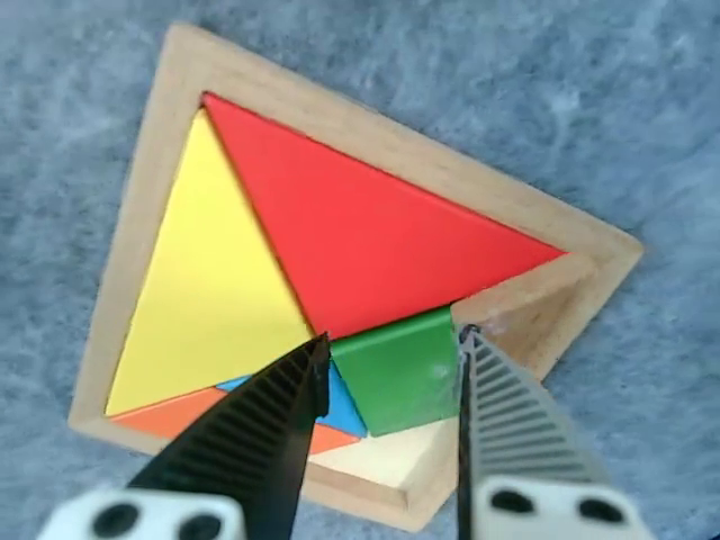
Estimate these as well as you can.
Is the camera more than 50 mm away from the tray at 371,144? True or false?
true
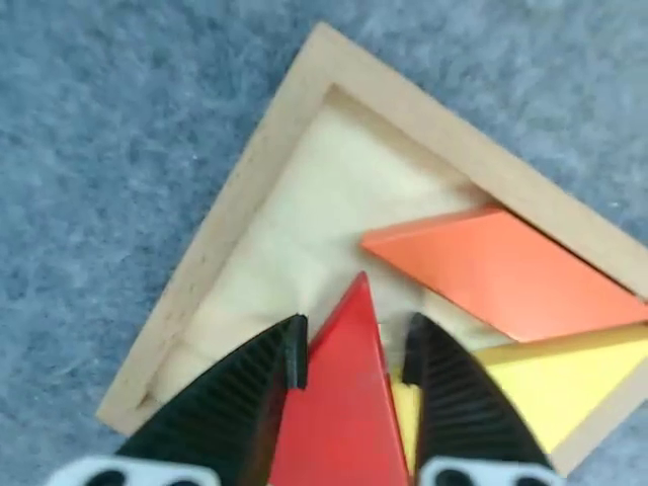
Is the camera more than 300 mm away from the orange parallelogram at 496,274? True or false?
false
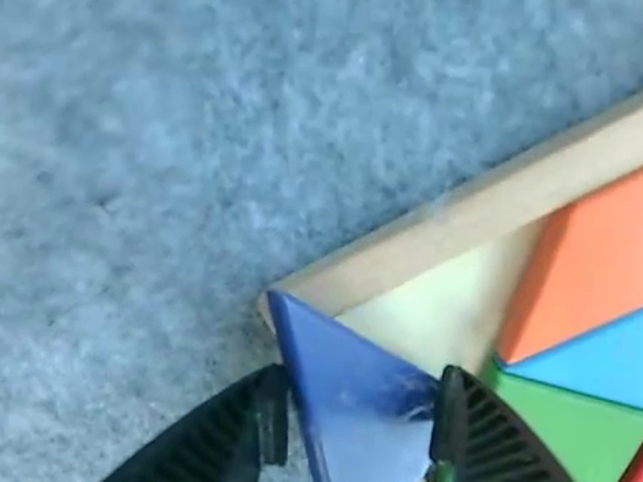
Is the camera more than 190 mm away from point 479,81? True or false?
false
